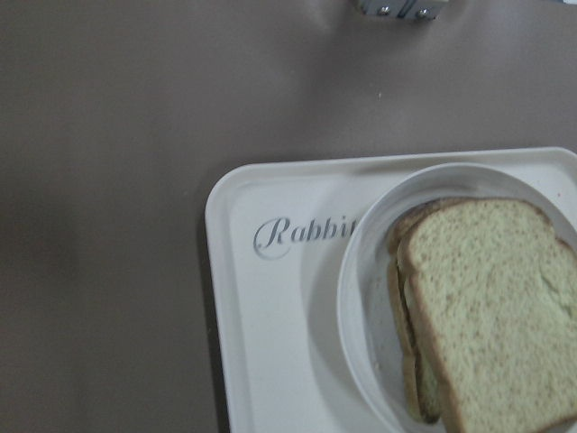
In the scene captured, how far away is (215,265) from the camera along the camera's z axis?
266 millimetres

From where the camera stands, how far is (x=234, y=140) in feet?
0.948

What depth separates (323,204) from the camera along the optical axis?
0.293 metres

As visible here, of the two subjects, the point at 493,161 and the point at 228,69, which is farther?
the point at 493,161

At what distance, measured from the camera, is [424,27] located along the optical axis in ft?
1.124

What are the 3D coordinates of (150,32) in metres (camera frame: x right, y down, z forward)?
(-0.096, -0.129, 0.290)

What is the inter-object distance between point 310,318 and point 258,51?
0.193 meters

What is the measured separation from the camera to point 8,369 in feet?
0.771

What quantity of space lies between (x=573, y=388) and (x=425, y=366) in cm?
8.6

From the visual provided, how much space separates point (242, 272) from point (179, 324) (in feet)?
0.162

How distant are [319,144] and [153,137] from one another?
11.4cm

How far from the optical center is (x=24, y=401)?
23.4 centimetres

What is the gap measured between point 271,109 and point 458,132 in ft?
0.490

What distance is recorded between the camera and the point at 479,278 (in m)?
0.254

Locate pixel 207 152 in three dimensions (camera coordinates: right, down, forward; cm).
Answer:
(-5.5, -4.5, 28.3)

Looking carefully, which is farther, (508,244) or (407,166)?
(407,166)

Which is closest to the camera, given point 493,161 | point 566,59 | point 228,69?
point 228,69

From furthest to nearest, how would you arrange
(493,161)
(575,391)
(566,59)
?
(566,59)
(493,161)
(575,391)

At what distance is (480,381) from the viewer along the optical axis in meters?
0.237

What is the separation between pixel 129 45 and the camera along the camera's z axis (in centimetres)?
28.5

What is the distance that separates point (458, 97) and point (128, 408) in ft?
1.061

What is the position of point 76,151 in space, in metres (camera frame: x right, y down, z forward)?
(-0.134, -0.043, 0.265)

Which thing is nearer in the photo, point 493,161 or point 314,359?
point 314,359
